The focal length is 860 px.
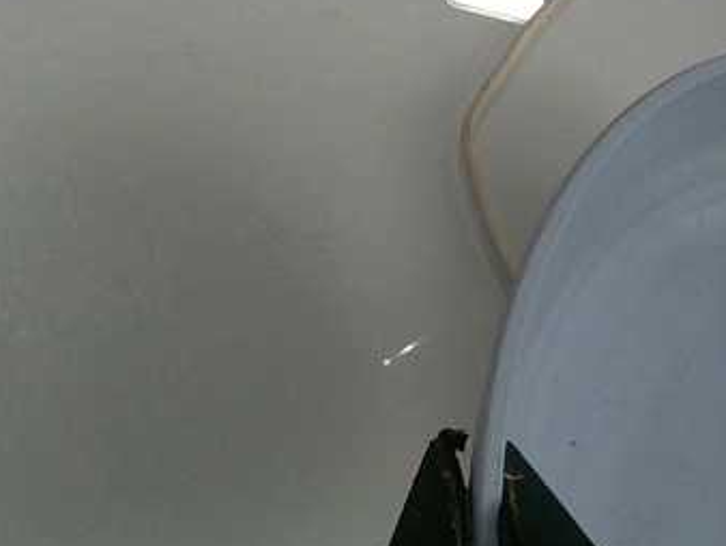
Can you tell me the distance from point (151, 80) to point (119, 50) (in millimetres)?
20

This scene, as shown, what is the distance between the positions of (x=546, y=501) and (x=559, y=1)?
0.498 metres

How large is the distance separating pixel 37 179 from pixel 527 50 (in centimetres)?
29.3

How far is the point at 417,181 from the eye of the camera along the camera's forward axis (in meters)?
0.432

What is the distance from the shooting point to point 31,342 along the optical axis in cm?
32.4

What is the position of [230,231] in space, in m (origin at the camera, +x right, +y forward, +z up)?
(-0.058, 0.378, 0.019)

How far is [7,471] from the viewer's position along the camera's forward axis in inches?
11.98

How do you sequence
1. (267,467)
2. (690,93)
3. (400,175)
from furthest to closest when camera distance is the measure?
(400,175)
(267,467)
(690,93)

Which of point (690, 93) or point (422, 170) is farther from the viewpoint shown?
point (422, 170)

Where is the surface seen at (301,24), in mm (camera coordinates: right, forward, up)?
(-32, 442, 129)

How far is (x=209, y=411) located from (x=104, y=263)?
7.4 cm

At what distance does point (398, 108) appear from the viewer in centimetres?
44.6

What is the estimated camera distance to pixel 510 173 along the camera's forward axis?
1.510 ft

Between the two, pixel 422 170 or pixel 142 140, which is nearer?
pixel 142 140

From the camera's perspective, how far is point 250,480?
1.111 ft

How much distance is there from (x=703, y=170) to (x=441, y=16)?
36.4 centimetres

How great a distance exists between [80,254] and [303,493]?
0.430 ft

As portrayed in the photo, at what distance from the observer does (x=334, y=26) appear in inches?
17.77

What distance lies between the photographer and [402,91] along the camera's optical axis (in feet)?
1.484

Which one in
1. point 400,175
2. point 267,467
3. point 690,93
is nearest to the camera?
point 690,93

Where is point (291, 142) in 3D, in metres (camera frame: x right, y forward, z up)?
(-0.034, 0.410, 0.062)

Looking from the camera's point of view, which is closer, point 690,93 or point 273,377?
point 690,93

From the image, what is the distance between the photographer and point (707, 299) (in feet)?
0.472
